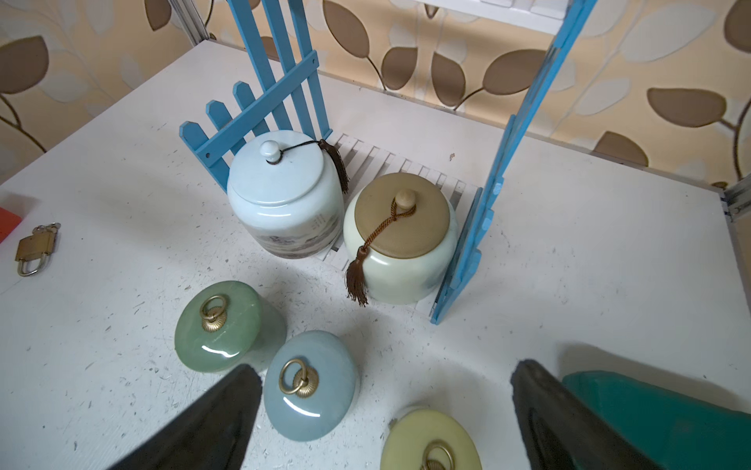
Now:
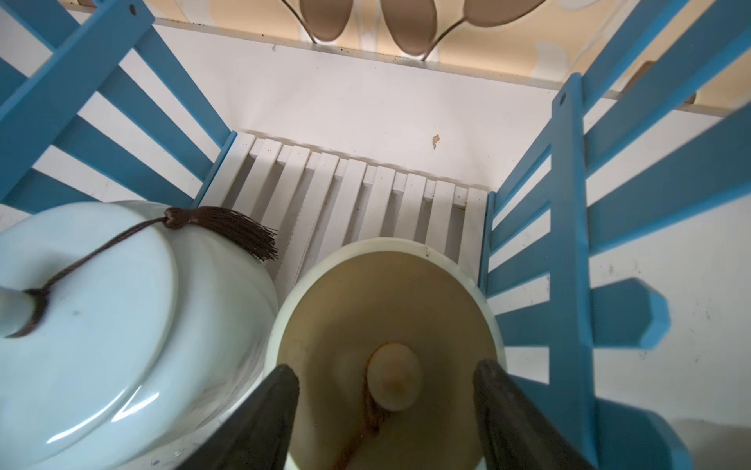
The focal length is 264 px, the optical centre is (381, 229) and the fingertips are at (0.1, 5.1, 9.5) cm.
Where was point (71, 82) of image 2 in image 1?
[286, 87]
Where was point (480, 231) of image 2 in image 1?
[468, 207]
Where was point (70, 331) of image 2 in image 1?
[288, 167]
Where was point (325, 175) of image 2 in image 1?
[379, 161]
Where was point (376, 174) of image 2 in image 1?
[410, 166]
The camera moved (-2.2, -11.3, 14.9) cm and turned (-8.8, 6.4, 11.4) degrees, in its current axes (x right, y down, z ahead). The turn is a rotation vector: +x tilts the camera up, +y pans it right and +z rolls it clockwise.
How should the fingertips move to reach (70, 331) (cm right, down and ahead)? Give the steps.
Same point in image 1: (288, 167)
Lens distortion: small, but non-square pixels can throw off triangulation
Depth ~ 10.2 cm
Right of the camera ~ -12.1 cm
Down from the camera ~ 3.7 cm
Offset = (right, down, depth) - fingertips = (-12.1, 3.7, 10.2) - (0.1, 5.1, 9.5) = (-12.2, -1.4, 0.7) cm
Would the fingertips close on that exact spot? no
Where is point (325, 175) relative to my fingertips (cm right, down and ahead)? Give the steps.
Same point in image 1: (379, 161)
Lens distortion: small, but non-square pixels can throw off triangulation
Depth ~ 27.0 cm
Right of the camera ~ -5.7 cm
Down from the camera ~ -5.2 cm
Offset = (right, down, depth) - fingertips = (-5.7, -5.2, 27.0) - (0.1, 5.1, 9.5) = (-5.8, -10.3, 17.5) cm
Would the fingertips close on that exact spot? no
